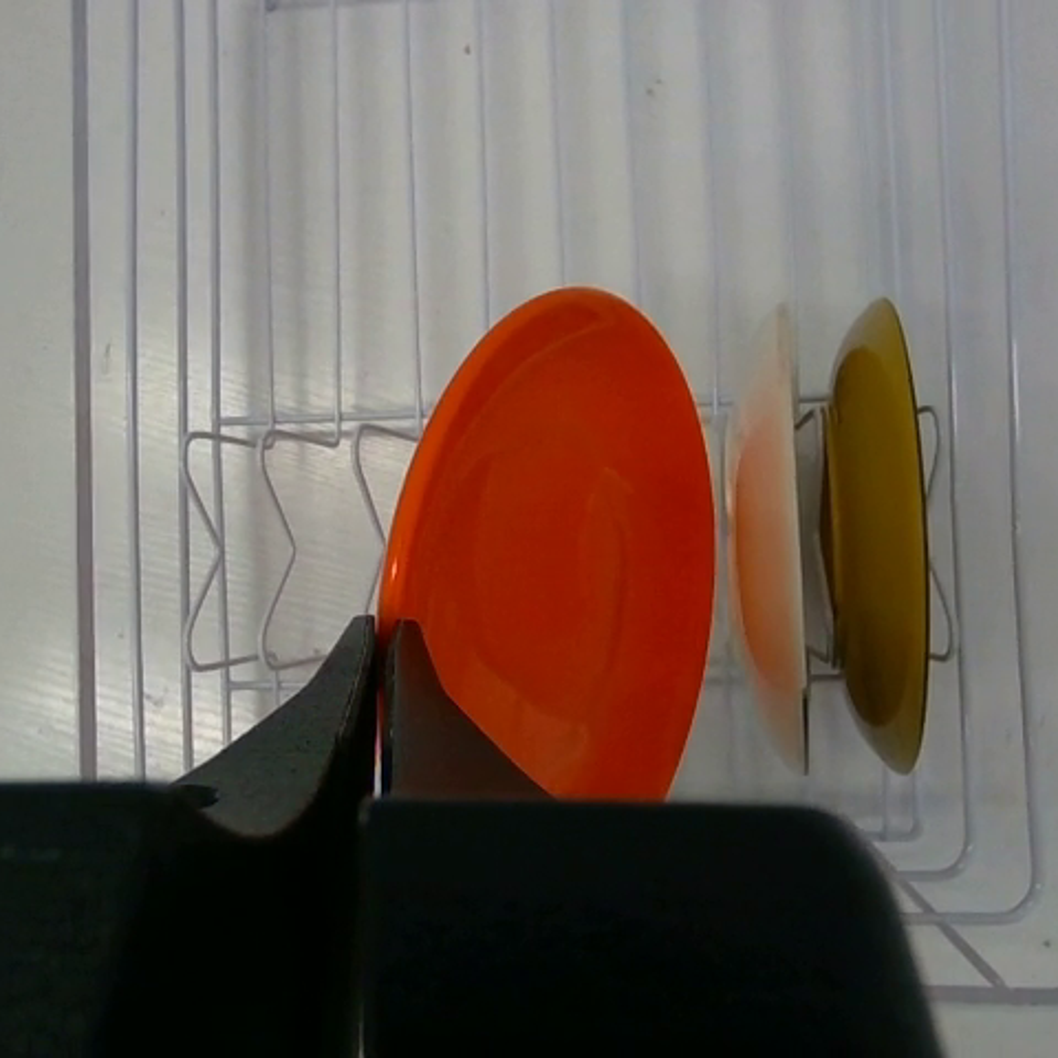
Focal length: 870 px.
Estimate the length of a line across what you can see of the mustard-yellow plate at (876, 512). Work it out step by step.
True span ≈ 13.8 cm
Edge pixels: (866, 310), (883, 759)
Apparent span = sqrt((883 - 866)^2 + (759 - 310)^2) = 449 px
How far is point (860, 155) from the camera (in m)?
0.350
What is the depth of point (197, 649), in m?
0.375
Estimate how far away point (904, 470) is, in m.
0.213
